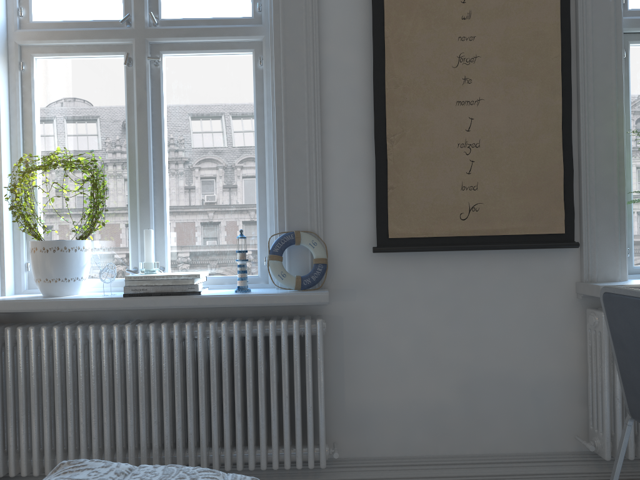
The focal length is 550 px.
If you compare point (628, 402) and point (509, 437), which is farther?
point (509, 437)

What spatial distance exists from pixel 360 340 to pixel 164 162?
1061 millimetres

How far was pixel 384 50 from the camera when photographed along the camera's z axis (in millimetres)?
2104

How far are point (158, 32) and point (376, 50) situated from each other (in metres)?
0.87

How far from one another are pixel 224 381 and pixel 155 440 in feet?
1.07

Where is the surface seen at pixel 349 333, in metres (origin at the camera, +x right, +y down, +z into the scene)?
(0.12, 0.32, 2.15)

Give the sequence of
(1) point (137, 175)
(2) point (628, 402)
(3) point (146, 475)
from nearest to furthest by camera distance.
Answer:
(3) point (146, 475) < (2) point (628, 402) < (1) point (137, 175)

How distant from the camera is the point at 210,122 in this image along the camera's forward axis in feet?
7.44

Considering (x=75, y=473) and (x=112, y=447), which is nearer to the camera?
(x=75, y=473)

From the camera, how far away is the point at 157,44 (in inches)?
88.1

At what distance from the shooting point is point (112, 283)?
7.36 ft

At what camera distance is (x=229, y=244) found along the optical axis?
227 cm

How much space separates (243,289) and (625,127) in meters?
1.60

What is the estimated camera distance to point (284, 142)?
2122mm

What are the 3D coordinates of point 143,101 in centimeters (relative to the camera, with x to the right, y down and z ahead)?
(-70, -59, 221)

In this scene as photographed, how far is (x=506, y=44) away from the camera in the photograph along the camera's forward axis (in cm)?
211

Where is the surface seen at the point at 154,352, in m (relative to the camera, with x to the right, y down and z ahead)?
(-0.60, 0.37, 2.00)

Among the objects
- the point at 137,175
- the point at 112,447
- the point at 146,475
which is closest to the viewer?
the point at 146,475

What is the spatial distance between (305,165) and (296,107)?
0.73ft

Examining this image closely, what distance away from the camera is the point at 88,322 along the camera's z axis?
2.07 metres

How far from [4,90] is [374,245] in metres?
1.57

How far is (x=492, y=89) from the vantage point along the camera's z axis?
211cm

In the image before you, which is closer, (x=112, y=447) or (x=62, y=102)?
(x=112, y=447)
